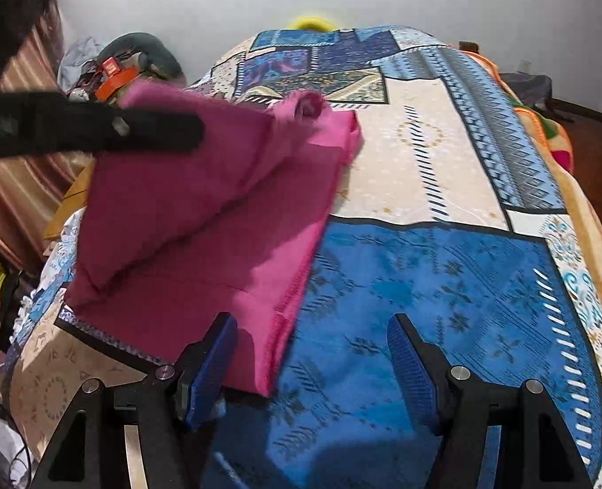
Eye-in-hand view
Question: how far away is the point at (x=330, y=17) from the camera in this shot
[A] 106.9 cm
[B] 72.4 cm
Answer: [A]

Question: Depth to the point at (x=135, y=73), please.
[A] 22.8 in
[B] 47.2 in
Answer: [B]

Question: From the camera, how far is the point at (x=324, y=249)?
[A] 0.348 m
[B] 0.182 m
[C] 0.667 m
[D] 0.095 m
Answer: [B]

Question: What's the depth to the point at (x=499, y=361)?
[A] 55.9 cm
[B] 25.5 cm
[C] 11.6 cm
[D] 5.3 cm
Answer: [C]

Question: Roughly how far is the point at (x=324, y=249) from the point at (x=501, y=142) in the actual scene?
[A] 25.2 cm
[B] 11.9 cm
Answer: [A]

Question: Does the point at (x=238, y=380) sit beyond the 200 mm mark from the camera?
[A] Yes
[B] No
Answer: [B]

